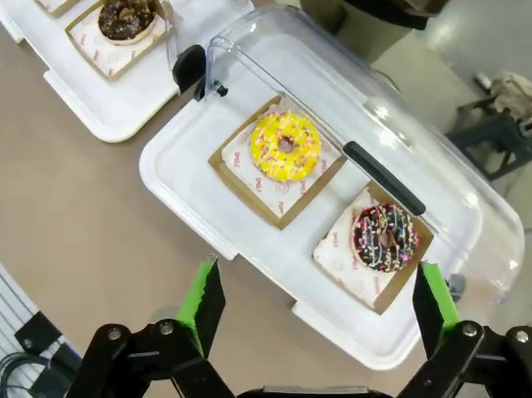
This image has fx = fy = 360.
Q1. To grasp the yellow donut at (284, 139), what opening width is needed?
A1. 92 mm

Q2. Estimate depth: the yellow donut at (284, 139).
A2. 472 mm

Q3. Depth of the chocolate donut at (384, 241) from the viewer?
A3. 462 mm

